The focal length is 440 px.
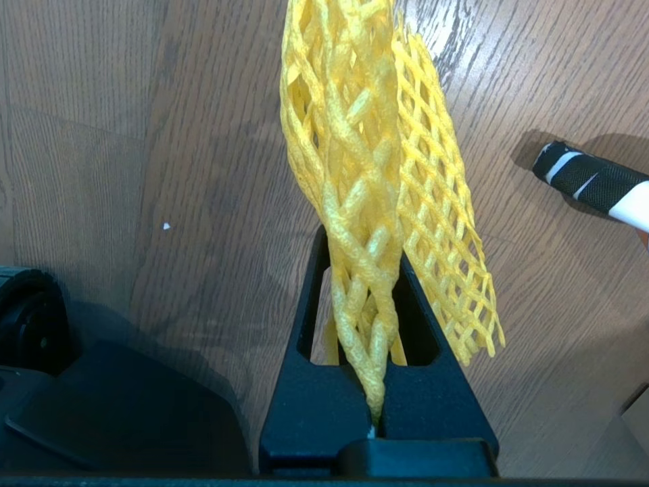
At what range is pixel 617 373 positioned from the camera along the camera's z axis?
511 mm

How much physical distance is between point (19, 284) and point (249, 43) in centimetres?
32.4

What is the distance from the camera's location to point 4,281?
40.4 cm

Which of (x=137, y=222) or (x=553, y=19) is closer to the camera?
(x=553, y=19)

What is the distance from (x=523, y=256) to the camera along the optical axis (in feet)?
1.465

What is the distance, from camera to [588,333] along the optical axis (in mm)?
487

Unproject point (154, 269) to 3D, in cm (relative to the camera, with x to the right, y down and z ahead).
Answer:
(-18.7, 2.8, 47.0)

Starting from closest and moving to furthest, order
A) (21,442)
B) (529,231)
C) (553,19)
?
1. (21,442)
2. (553,19)
3. (529,231)

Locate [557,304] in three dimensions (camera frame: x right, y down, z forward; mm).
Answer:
(253, 66, 471)

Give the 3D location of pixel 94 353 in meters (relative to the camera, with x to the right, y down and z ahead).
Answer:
(-0.251, 0.120, 0.465)

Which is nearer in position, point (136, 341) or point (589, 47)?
point (589, 47)

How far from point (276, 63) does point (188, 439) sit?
1.219 ft

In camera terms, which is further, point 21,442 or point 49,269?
point 49,269

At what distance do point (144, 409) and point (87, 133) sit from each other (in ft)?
0.903

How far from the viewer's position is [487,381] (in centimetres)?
52.2

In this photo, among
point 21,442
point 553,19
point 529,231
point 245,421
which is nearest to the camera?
point 21,442

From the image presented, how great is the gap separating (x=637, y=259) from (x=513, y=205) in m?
0.151

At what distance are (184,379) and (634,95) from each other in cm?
55.0

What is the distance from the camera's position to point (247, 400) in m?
0.552

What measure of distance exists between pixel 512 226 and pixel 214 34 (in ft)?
1.078

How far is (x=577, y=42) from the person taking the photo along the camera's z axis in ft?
1.172

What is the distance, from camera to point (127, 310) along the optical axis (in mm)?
498

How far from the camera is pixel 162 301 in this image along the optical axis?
1.605ft
